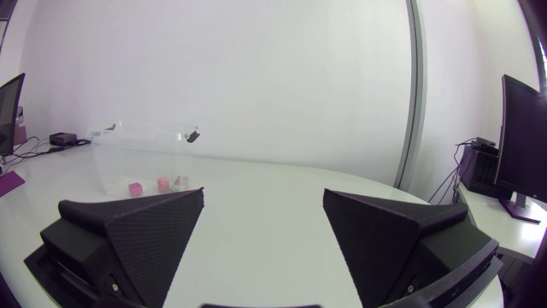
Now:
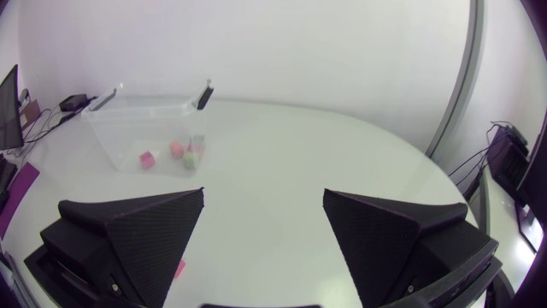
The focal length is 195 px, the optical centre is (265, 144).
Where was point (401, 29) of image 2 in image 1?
[356, 84]
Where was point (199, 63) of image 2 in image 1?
[184, 122]
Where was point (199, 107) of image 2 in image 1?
[189, 140]
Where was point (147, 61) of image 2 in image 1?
[138, 114]
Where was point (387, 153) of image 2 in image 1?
[354, 189]
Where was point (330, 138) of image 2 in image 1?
[300, 182]
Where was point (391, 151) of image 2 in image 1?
[358, 188]
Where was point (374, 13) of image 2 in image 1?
[332, 73]
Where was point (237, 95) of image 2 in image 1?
[216, 153]
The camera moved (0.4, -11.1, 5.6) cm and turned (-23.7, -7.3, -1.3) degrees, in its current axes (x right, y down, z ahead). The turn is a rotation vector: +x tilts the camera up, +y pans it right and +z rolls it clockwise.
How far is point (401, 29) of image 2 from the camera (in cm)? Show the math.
Match in image 1: (356, 84)
Lens distortion: too large to triangulate
Depth by eye ≈ 47.2 cm
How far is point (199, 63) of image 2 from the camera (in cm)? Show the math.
Match in image 1: (184, 122)
Lens distortion: too large to triangulate
Depth by eye ≈ 65.6 cm
